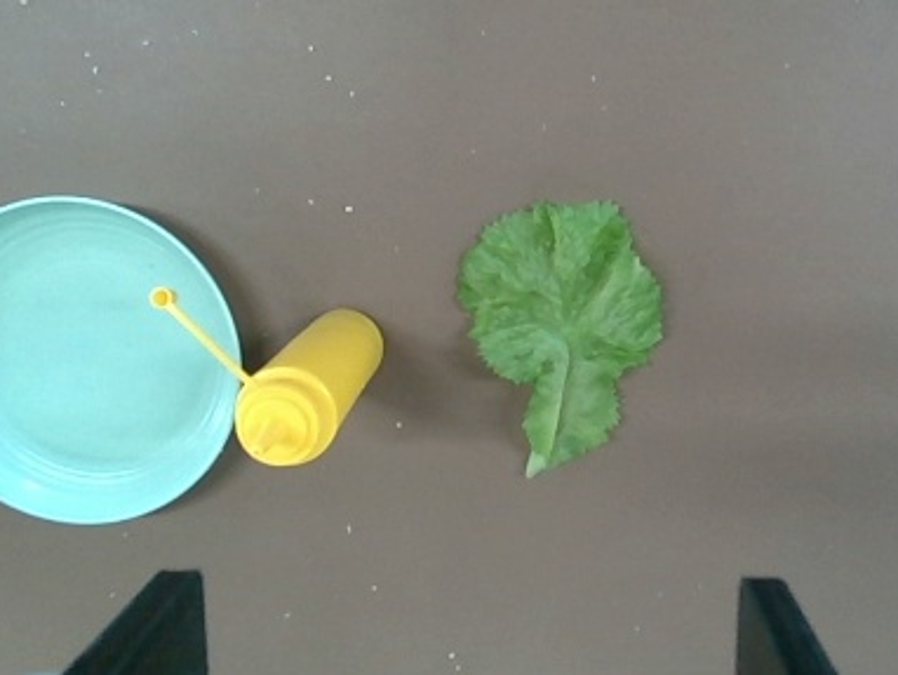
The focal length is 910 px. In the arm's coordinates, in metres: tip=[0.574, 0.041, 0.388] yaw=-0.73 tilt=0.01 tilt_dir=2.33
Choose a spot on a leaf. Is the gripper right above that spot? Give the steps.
Leaf: pixel (563, 299)
Spot straight below the gripper: (523, 294)
Offset right in the picture ≈ 0.023 m
Offset up in the picture ≈ -0.003 m
Picture right, in the arm's axes = (cos(yaw), sin(yaw)) = (cos(-0.73), sin(-0.73)) = (0.745, -0.667)
Picture up, in the arm's axes = (-sin(yaw), cos(yaw)) = (0.667, 0.745)
Move = offset right × picture right + offset up × picture up = 0.023 × (0.745, -0.667) + (-0.003) × (0.667, 0.745) = (0.015, -0.018) m
Goal = tip + move = (0.574, 0.041) + (0.015, -0.018) = (0.589, 0.023) m
Length of the move = √(0.015² + (-0.018)²) = 0.023 m
Lined up (within 0.02 m)? 0.023 ≥ 0.02, so no
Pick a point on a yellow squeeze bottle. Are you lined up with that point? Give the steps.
Yellow squeeze bottle: pixel (295, 403)
Spot straight below the gripper: (523, 294)
Offset right in the picture ≈ -0.100 m
Offset up in the picture ≈ -0.028 m
Picture right, in the arm's axes = (cos(yaw), sin(yaw)) = (cos(-0.73), sin(-0.73)) = (0.745, -0.667)
Picture up, in the arm's axes = (-sin(yaw), cos(yaw)) = (0.667, 0.745)
Move = offset right × picture right + offset up × picture up = -0.100 × (0.745, -0.667) + (-0.028) × (0.667, 0.745) = (-0.093, 0.046) m
Goal = tip + move = (0.574, 0.041) + (-0.093, 0.046) = (0.481, 0.087) m
Length of the move = √((-0.093)² + 0.046²) = 0.104 m
Lined up (within 0.02 m)? 0.104 ≥ 0.02, so no
